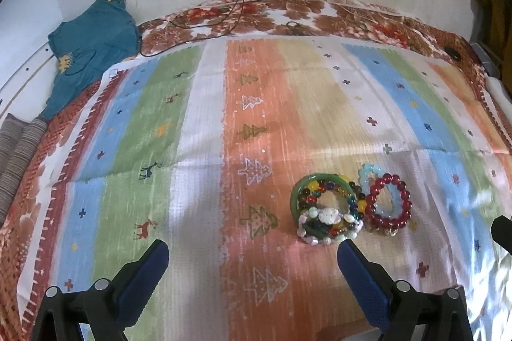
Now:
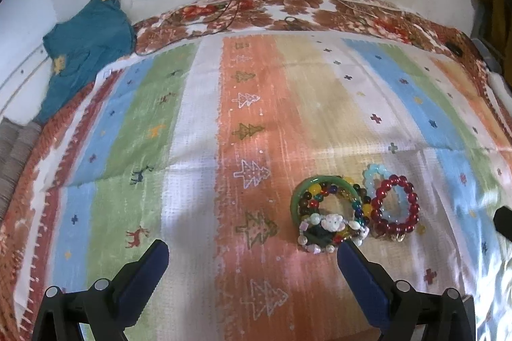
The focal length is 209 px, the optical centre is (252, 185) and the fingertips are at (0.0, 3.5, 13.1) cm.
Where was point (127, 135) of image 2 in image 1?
[135, 133]
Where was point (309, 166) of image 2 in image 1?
[307, 165]
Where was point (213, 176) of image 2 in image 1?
[218, 172]
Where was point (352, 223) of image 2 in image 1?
[347, 217]
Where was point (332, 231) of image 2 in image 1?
[329, 223]
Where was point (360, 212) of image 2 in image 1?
[355, 206]
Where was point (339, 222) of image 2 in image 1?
[335, 216]
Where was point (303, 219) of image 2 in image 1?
[302, 213]
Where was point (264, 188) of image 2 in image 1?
[266, 185]
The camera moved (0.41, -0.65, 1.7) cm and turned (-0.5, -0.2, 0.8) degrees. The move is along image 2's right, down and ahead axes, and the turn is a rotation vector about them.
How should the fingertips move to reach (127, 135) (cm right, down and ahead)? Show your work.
Same point in image 1: (135, 133)
Lens distortion: too large to triangulate
Estimated depth ≈ 27.6 cm
Right of the camera ≈ -19.3 cm
Down from the camera ≈ -7.8 cm
Offset = (right, down, depth) − fingertips = (-19.3, -7.8, 27.6) − (0.0, 3.5, 13.1) = (-19.3, -11.3, 14.5) cm
Would closing now pinch that exact spot? no
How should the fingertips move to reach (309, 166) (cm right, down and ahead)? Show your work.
Same point in image 1: (307, 165)
Lens distortion: small
With the camera's turn undone = (307, 165) rotated by (0.5, 0.2, -0.8) degrees = (308, 162)
Disparity in y = 162 − 166 = -4 px, too small to triangulate
Estimated depth ≈ 22.3 cm
Right of the camera ≈ 6.3 cm
Down from the camera ≈ -2.1 cm
Offset = (right, down, depth) − fingertips = (6.3, -2.1, 22.3) − (0.0, 3.5, 13.1) = (6.3, -5.6, 9.2) cm
Would closing now pinch that exact spot? no
